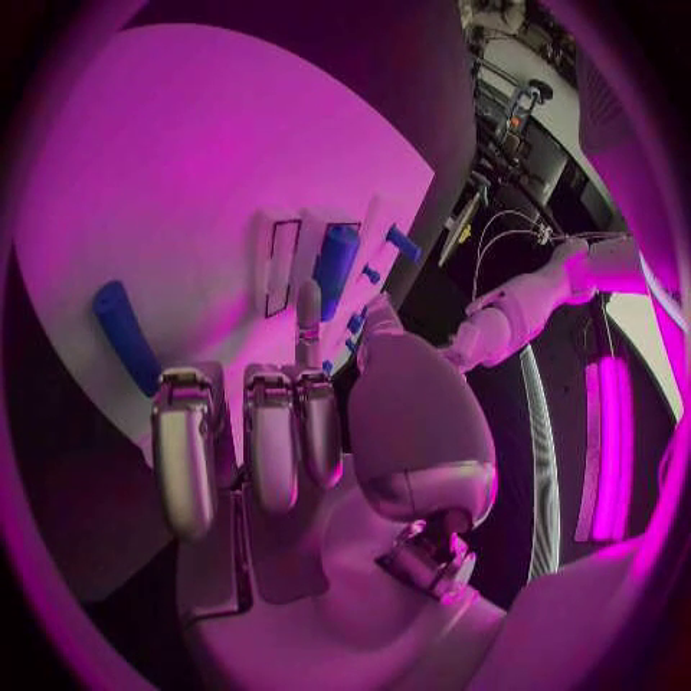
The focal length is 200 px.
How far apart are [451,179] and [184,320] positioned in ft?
1.64

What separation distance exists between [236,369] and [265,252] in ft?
0.29

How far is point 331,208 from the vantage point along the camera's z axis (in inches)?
5.11

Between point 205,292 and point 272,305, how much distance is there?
46mm

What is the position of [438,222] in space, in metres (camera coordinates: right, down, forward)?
(0.272, -0.272, 0.455)

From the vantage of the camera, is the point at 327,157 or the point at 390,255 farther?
the point at 390,255

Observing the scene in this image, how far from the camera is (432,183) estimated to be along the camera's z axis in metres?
0.26

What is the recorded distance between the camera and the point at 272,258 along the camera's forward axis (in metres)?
0.10

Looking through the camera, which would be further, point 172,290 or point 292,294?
point 292,294

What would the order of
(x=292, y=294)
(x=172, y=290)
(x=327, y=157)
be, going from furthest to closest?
(x=292, y=294), (x=327, y=157), (x=172, y=290)

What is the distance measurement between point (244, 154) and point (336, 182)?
0.07 m

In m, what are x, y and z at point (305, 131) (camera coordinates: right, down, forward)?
(-0.018, -0.091, 0.078)

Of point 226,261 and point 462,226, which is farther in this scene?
point 462,226

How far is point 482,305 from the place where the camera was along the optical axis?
1.075 feet

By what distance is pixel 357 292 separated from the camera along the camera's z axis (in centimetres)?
26.2

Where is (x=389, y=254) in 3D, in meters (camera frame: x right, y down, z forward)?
(0.076, -0.112, 0.279)

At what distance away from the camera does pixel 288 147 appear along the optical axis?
78 millimetres

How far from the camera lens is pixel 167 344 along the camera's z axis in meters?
0.08

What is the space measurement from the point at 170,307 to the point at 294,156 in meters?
0.09

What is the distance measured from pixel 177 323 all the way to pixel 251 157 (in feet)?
0.25

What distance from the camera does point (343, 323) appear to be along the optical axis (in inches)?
11.39

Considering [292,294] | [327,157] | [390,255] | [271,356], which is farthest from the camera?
[390,255]

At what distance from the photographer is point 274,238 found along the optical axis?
0.09 metres
